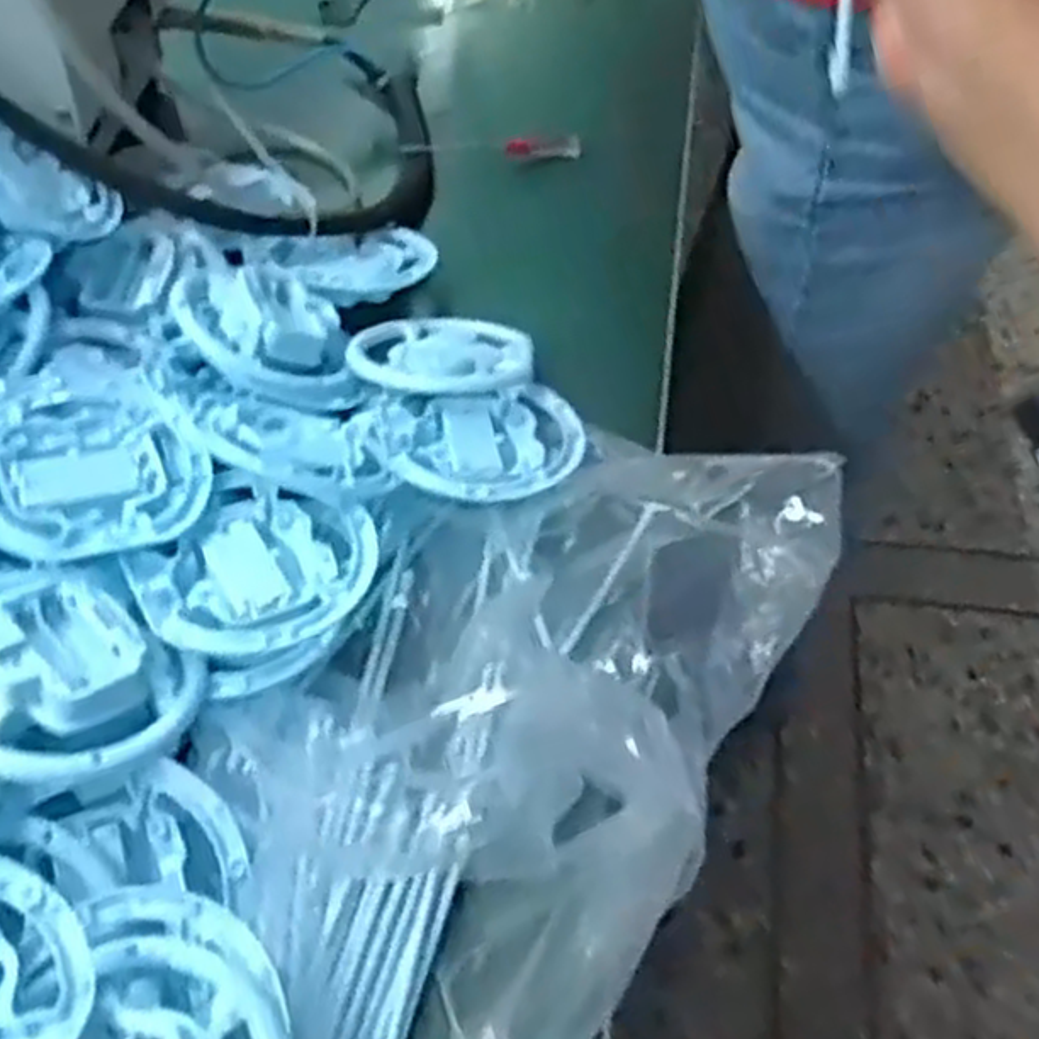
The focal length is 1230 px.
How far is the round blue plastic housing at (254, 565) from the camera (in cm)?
51.7
